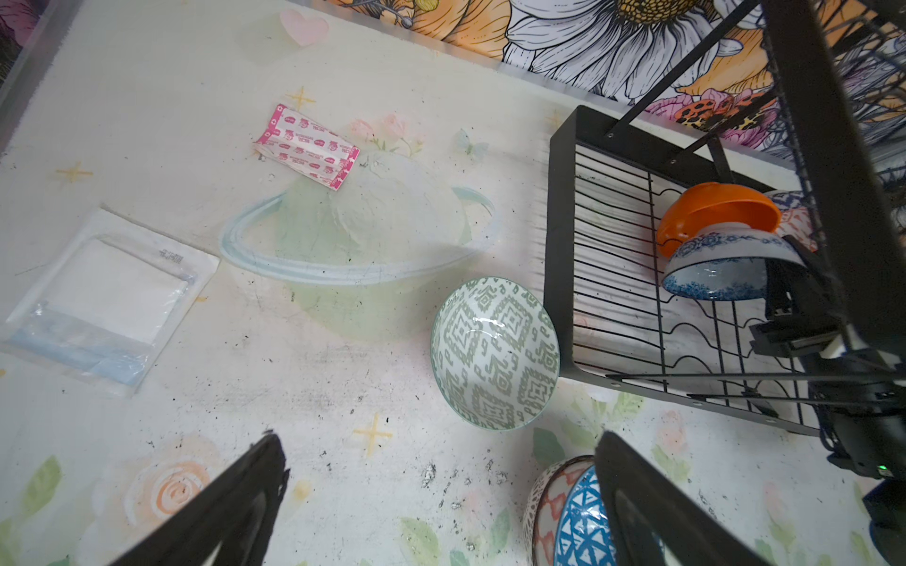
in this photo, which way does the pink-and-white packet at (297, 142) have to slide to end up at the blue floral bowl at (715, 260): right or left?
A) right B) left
A)
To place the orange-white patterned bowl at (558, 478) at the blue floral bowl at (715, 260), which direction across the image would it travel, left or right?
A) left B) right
B)
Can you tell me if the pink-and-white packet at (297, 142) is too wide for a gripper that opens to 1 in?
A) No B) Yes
B)
